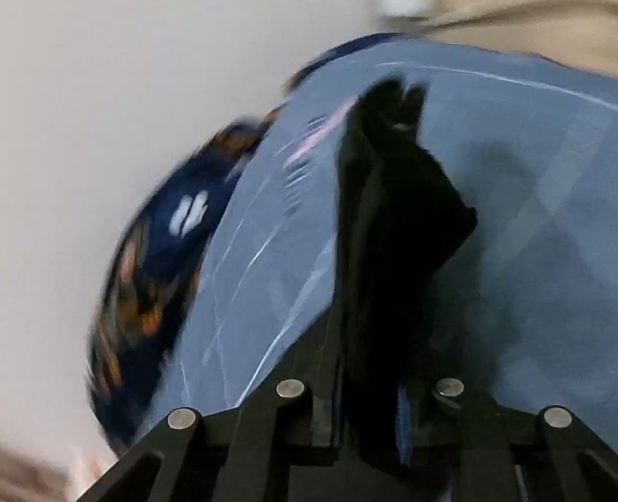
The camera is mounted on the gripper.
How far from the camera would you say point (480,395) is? 0.070 m
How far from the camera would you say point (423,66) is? 0.269 m
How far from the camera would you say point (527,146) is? 0.153 m
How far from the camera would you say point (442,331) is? 0.163 m
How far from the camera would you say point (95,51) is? 0.502 m
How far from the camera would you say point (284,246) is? 0.353 m
